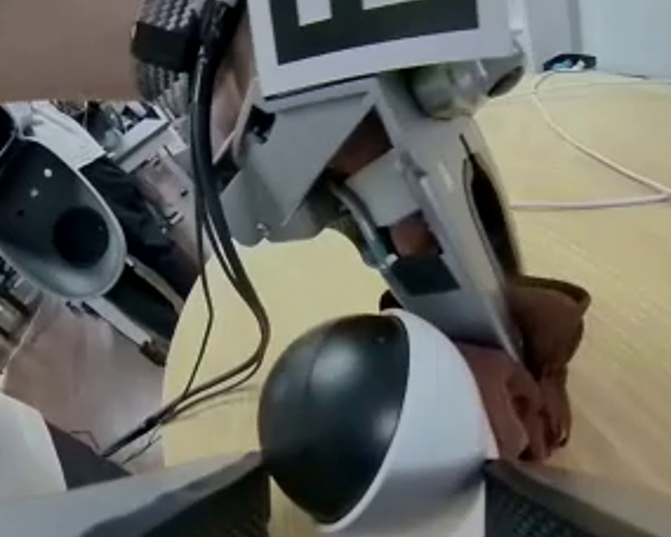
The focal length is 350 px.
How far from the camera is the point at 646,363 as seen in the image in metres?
0.137

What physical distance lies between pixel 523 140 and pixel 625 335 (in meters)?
0.226

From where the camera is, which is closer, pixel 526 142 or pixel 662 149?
pixel 662 149

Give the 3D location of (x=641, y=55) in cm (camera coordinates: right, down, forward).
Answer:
(135.0, -99.6, 113.9)

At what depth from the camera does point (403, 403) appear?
0.076m

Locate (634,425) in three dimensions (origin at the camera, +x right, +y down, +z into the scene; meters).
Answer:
(0.137, 0.072, 0.122)

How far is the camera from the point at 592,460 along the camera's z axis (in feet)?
0.403

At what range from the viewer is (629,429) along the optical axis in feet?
0.401

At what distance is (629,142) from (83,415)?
231.4 cm

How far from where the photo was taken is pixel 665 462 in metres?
0.105

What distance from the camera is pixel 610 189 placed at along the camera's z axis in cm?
22.0

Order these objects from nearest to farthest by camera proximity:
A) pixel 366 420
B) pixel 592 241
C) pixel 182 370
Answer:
pixel 366 420, pixel 592 241, pixel 182 370

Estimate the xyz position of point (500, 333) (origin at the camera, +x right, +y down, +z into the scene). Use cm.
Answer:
(5.9, 2.3, 11.7)

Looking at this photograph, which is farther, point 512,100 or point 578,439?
point 512,100

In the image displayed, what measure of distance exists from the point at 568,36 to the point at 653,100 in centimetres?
162.2

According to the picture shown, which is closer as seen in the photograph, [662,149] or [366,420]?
[366,420]

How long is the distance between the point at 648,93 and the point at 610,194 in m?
0.196

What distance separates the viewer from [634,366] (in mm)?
139

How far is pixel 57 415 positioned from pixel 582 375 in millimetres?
2526

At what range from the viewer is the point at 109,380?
68.50 inches

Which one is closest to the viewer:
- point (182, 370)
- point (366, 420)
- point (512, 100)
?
point (366, 420)

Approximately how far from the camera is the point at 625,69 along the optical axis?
4.081ft

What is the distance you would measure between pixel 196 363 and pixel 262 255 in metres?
0.130
